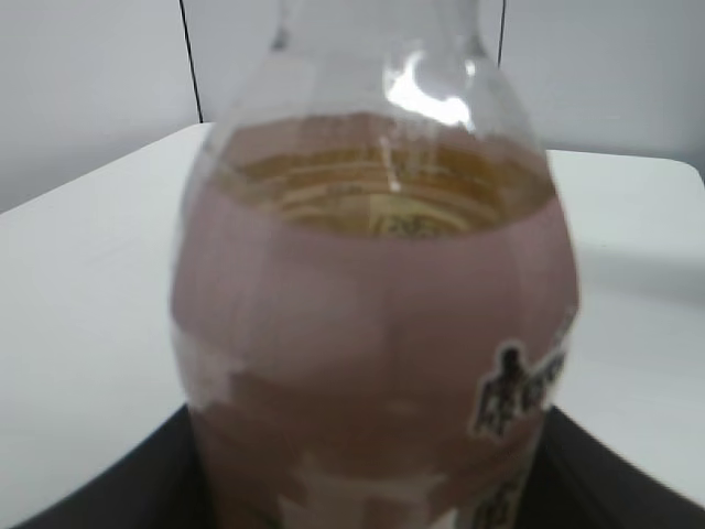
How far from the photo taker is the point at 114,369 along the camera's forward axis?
0.815 feet

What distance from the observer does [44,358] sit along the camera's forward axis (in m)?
0.256

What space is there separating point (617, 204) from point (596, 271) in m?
0.104

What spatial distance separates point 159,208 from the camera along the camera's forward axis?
1.331ft

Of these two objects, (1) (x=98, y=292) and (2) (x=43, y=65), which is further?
(2) (x=43, y=65)

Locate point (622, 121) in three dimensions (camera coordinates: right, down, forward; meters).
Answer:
(0.240, -0.110, 0.484)

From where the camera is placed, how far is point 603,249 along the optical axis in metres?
0.341

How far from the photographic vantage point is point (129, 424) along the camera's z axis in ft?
0.720

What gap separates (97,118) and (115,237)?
0.727 feet

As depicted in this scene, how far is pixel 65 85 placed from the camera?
0.494 metres

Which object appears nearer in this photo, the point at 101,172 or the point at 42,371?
the point at 42,371

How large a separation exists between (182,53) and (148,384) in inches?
18.00

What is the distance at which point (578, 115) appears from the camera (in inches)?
19.51

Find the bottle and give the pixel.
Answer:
(375,332)

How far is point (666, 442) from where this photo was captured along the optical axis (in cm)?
21.2

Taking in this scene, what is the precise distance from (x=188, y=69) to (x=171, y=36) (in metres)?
0.039

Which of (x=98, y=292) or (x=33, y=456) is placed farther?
(x=98, y=292)

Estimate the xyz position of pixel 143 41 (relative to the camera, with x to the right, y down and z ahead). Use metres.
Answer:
(-0.211, -0.208, 0.553)
